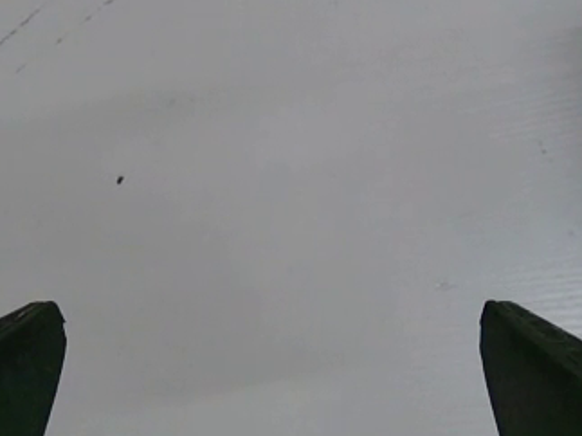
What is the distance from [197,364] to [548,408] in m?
0.235

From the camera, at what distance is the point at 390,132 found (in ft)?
1.153

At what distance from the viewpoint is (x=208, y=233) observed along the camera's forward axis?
349 mm

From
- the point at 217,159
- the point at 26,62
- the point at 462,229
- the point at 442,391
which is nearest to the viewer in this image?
the point at 442,391

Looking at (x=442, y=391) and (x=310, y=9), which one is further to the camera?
(x=310, y=9)

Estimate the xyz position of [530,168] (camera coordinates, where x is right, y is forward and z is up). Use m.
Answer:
(0.113, 0.332, 0.023)

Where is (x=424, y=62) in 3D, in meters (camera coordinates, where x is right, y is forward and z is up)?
(0.068, 0.362, 0.079)

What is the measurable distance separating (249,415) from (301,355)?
0.116ft

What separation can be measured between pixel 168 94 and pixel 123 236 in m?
0.082

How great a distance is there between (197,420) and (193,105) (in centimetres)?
16.3

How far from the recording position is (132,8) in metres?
0.406

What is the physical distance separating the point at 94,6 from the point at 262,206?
0.166 meters

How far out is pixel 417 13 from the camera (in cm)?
37.3

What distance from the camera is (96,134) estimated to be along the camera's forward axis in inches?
14.98

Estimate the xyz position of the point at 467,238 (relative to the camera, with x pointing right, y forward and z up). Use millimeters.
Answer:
(82, 326, -10)

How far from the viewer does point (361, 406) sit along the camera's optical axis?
30.7 cm

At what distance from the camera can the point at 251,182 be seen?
35.5cm

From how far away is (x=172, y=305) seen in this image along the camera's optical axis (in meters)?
0.339

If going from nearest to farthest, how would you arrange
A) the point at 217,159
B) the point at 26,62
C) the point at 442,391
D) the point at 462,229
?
the point at 442,391, the point at 462,229, the point at 217,159, the point at 26,62

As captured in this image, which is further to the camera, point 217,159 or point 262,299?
point 217,159

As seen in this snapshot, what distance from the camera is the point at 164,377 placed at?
32.7cm

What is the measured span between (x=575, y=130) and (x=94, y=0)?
0.275 metres
